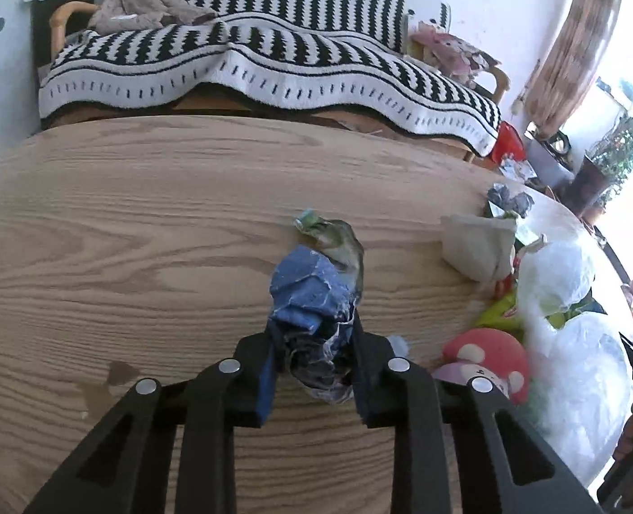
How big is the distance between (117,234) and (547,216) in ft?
2.00

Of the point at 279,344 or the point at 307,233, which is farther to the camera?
the point at 307,233

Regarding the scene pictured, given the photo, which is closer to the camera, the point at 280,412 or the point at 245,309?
the point at 280,412

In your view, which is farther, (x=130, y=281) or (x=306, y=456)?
(x=130, y=281)

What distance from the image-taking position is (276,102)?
632 mm

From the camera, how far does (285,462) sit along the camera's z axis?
0.10 metres

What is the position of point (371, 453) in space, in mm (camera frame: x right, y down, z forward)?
(29, 101, 114)

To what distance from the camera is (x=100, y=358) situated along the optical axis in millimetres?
105

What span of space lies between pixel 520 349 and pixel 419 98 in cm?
83.7

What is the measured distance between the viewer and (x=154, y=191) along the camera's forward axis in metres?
0.18

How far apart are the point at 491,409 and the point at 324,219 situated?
169 millimetres

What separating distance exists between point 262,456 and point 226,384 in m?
0.07

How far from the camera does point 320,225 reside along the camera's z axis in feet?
0.64

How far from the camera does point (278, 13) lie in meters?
0.78

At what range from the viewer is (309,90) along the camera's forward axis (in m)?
0.64

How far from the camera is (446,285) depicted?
0.20 metres

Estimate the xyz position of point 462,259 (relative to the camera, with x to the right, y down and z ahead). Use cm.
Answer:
(11.3, 0.3, 19.4)

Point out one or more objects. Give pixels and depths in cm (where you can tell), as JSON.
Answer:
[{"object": "white plastic bag", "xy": [579, 336]}, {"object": "beige pouch", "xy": [478, 246], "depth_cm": 17.5}, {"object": "crumpled blue paper wad", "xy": [310, 296], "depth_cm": 9.7}, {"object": "striped blanket", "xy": [265, 57], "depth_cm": 55.7}, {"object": "wooden table", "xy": [130, 233], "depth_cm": 15.6}, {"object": "red mushroom toy", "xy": [489, 359], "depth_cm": 12.4}]
